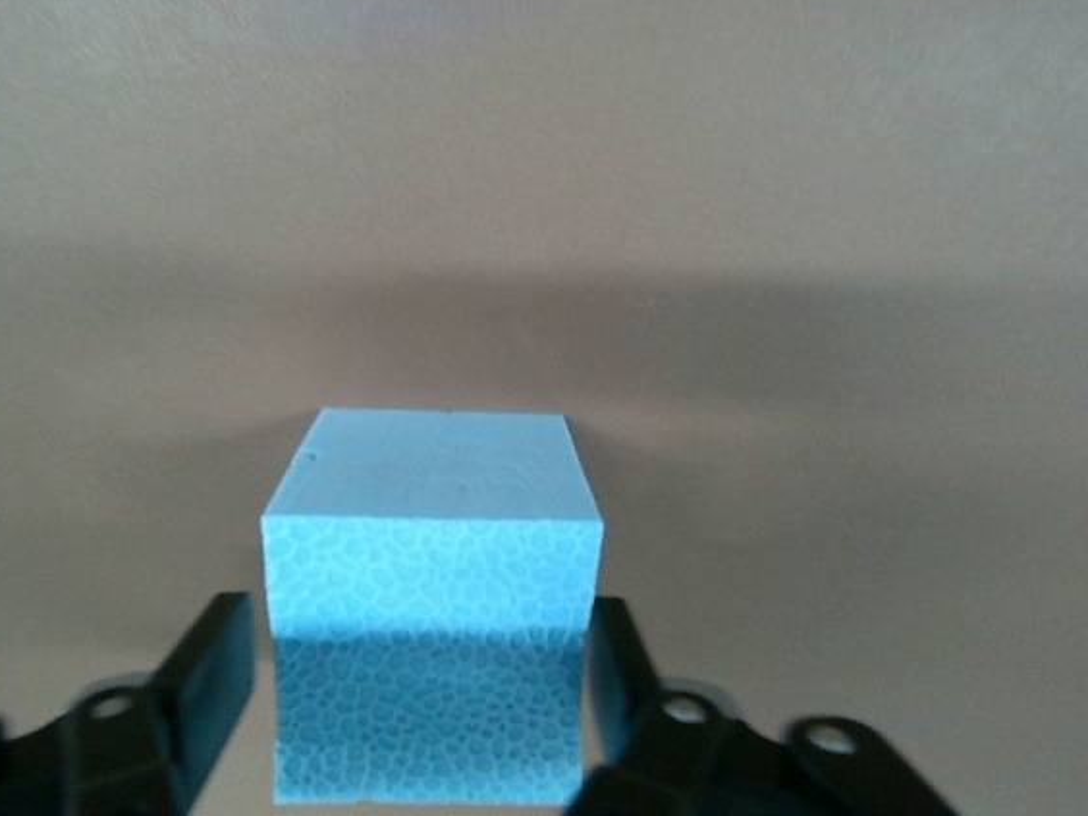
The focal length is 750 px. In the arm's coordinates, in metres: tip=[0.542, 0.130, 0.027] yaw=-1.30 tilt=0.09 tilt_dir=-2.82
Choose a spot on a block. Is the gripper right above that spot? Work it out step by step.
Block: pixel (431, 633)
Where the gripper would land: (426, 627)
Offset right in the image: about 0.002 m
Offset up in the image: about 0.014 m
Image right, in the arm's axes = (cos(yaw), sin(yaw)) = (cos(-1.30), sin(-1.30)) = (0.267, -0.964)
Image up, in the arm's axes = (-sin(yaw), cos(yaw)) = (0.964, 0.267)
Move = offset right * image right + offset up * image up = 0.002 * (0.267, -0.964) + 0.014 * (0.964, 0.267) = (0.014, 0.002) m
Target = tip + move = (0.542, 0.130) + (0.014, 0.002) = (0.556, 0.132) m
Distance to move = sqrt(0.014^2 + 0.002^2) = 0.014 m
Lined up (within 0.02 m)? 0.014 < 0.02, so yes
